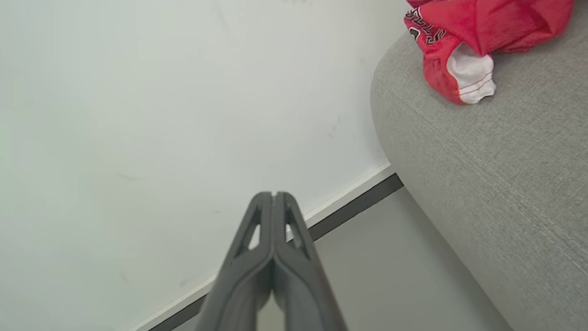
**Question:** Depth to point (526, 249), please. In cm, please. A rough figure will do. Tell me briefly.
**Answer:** Roughly 23 cm.

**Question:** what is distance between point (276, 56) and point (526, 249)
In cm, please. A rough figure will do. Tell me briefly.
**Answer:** It comes to 47 cm.

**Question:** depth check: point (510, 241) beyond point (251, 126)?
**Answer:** No.

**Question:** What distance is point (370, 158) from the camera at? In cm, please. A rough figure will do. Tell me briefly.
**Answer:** Somewhere near 73 cm.

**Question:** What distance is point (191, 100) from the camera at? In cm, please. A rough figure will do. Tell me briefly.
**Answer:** It's 61 cm away.

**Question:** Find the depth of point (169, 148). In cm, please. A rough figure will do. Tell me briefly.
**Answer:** Its depth is about 64 cm.

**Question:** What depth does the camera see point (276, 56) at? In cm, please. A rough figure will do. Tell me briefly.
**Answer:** 59 cm or so.

